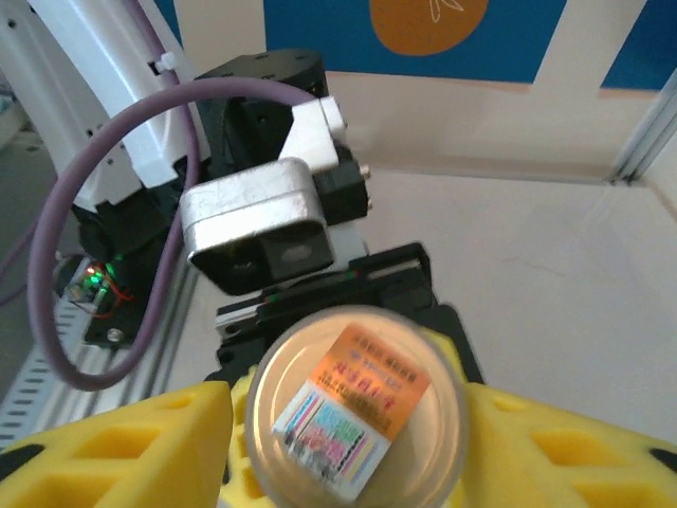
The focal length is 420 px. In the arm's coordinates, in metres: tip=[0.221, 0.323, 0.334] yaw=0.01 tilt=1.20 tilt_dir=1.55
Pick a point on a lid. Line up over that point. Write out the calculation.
Lid: at (417, 473)
Going straight down, the gripper lands at: (342, 402)
Error right in the image: about 0.012 m
Error up in the image: about -0.018 m
Image right, in the arm's axes = (cos(yaw), sin(yaw)) = (cos(0.01), sin(0.01)) = (1.000, 0.010)
Image up, in the arm's axes = (-sin(yaw), cos(yaw)) = (-0.010, 1.000)
Move = error right * image right + error up * image up = 0.012 * (1.000, 0.010) + (-0.018) * (-0.010, 1.000) = (0.012, -0.018) m
Target = tip + move = (0.221, 0.323) + (0.012, -0.018) = (0.233, 0.305) m
Length of the move = sqrt(0.012^2 + (-0.018)^2) = 0.022 m
Lined up already (within 0.02 m)? 0.022 >= 0.02, so no
